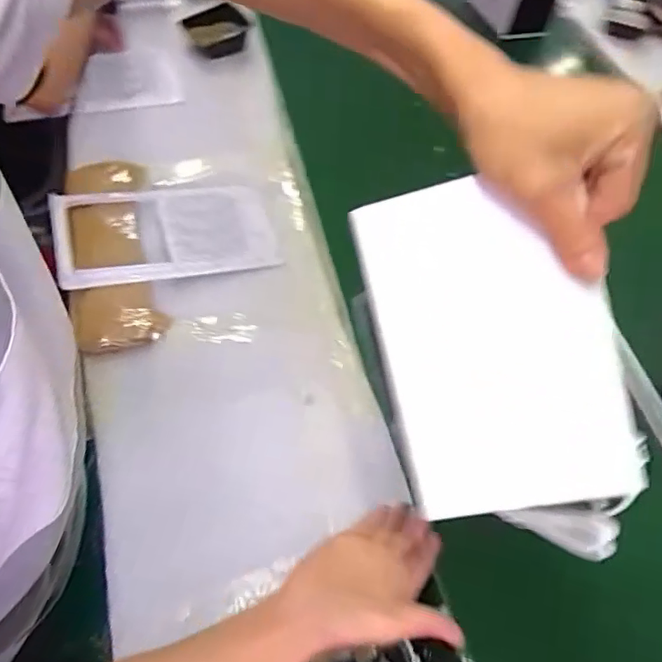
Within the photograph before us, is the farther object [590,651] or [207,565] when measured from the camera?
[590,651]

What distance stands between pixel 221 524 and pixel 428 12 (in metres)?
0.623

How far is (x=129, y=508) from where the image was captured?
699 mm

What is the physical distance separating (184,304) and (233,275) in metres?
0.098

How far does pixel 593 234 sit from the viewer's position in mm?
288

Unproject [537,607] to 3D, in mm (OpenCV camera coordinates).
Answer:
(345, 462, 919)

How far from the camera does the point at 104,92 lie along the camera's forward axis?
1202 millimetres

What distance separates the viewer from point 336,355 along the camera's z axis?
864 mm

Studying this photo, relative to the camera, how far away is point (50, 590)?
1.754 ft

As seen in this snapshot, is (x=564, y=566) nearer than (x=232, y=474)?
No

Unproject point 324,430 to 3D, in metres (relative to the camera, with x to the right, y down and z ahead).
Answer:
(-0.010, 0.143, 0.796)

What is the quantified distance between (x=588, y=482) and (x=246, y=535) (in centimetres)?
49.7

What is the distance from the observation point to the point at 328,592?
0.438 m

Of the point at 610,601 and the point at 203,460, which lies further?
the point at 610,601

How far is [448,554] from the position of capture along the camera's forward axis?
1.014 metres

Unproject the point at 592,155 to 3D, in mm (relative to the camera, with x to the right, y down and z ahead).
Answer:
(131, -88, 275)

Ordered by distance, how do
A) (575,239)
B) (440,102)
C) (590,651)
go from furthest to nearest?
(590,651) → (440,102) → (575,239)

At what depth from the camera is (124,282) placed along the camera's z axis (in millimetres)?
852

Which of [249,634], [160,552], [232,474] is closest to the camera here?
[249,634]

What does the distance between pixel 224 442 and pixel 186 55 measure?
3.119ft

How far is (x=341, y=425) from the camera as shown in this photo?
0.801m

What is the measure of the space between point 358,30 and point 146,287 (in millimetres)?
623

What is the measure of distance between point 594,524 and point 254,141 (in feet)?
3.183
